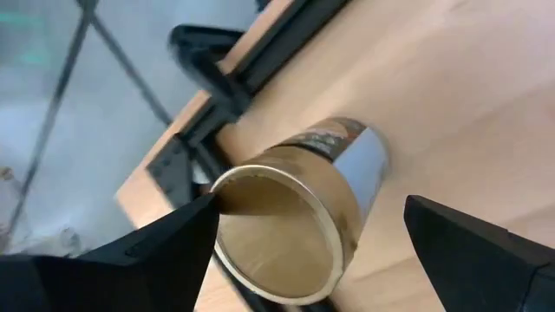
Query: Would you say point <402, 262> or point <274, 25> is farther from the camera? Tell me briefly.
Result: The more distant is point <402, 262>.
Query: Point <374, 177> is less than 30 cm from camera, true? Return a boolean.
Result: True
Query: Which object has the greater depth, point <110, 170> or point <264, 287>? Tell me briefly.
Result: My answer is point <110, 170>.
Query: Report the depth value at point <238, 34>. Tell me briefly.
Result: Roughly 23.7 cm.
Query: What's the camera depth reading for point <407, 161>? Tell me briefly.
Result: It's roughly 18.2 cm from the lens.
